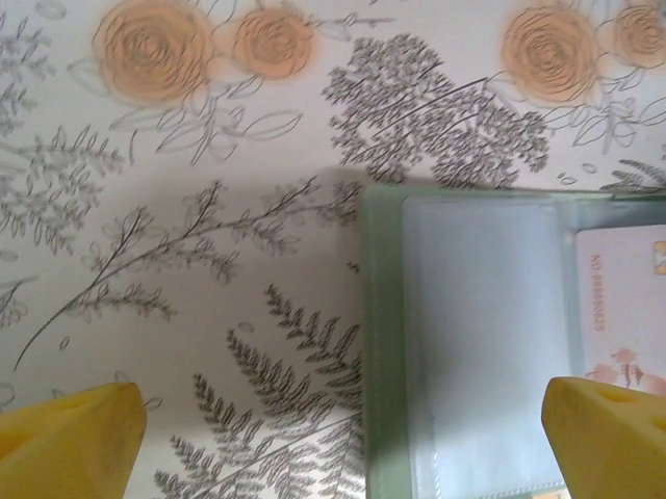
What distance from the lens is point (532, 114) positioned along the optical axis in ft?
0.50

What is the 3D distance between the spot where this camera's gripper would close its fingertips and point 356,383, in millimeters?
47

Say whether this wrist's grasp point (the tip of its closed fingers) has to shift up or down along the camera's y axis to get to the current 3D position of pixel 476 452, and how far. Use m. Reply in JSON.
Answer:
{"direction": "down", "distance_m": 0.035}

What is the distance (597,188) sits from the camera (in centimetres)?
15.3

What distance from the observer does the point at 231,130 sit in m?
0.14

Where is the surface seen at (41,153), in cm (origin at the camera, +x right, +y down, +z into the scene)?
(-9.8, -3.2, 13.4)

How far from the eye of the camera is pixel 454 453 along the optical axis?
13.5cm

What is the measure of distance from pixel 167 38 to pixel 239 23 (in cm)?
2.6

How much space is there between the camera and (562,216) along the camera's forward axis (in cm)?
15.1

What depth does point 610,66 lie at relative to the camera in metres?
0.16

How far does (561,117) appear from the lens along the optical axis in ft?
0.51

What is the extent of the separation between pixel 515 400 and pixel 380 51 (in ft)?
0.44

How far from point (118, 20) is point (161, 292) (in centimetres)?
9.6

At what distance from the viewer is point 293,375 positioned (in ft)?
0.45

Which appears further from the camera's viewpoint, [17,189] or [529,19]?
[529,19]

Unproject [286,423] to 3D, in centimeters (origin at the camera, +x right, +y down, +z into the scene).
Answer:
(-1.7, 5.8, 13.5)

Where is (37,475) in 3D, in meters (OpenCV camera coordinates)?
(-0.049, 0.037, 0.066)

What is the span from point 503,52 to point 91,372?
0.18 meters

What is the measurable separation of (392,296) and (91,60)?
131 millimetres

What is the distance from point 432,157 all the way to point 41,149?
0.440 ft

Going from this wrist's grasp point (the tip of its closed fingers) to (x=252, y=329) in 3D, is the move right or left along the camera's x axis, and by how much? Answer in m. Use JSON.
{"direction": "left", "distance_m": 0.030}

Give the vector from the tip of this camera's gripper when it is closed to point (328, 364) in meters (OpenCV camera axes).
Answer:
(-0.005, 0.005, 0.045)

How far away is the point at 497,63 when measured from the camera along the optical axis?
153 mm
